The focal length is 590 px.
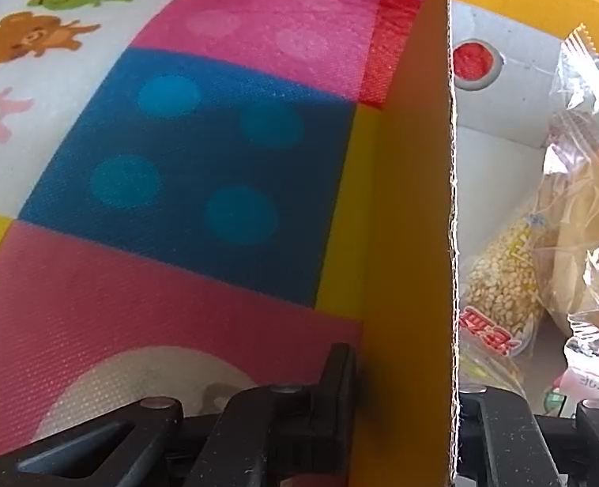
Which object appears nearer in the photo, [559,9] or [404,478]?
[404,478]

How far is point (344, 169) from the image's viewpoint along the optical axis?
0.682 ft

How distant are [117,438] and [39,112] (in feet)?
0.52

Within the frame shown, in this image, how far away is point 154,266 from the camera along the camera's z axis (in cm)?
17.3

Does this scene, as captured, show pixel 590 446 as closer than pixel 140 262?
Yes

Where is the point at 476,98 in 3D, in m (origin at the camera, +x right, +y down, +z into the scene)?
(0.071, -0.059, 0.225)

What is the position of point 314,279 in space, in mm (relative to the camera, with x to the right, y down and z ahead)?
(4, 11, 181)

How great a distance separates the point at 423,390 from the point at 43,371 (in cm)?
10.4

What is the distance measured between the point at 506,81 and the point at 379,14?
0.09 meters

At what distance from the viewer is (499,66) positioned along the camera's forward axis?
211 millimetres

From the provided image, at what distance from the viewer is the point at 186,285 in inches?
6.73

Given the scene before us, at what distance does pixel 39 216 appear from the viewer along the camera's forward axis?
17.6 cm

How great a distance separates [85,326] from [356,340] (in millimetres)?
79

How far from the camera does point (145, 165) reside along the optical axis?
0.635 ft

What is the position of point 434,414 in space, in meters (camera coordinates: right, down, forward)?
(0.021, 0.028, 0.090)

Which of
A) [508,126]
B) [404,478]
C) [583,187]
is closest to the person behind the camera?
[404,478]

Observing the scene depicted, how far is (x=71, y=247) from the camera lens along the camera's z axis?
17.1cm

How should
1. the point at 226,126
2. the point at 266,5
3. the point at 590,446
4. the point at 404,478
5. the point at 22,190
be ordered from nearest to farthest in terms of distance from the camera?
the point at 590,446, the point at 404,478, the point at 22,190, the point at 226,126, the point at 266,5

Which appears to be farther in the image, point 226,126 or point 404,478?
point 226,126

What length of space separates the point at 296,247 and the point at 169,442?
0.347 ft

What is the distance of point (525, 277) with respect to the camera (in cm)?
17.0

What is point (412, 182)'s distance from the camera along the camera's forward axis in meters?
0.14

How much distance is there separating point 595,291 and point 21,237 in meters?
0.17
